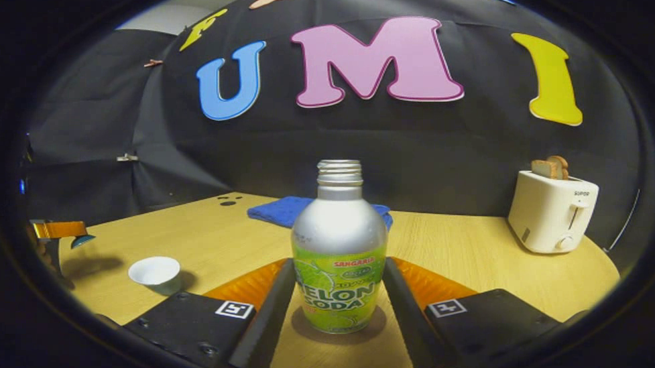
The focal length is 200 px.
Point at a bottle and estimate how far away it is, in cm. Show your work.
Pixel: (338, 227)
Opposite edges: (292, 246), (385, 246)
Size in pixels = 385 - 292 = 93 px
Physical size ≈ 5.7 cm
Depth = focal length × physical size / size in pixels = 200 × 5.7 / 93 = 12.3 cm
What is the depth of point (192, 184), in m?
0.683
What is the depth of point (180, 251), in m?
0.279
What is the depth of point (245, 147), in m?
0.596
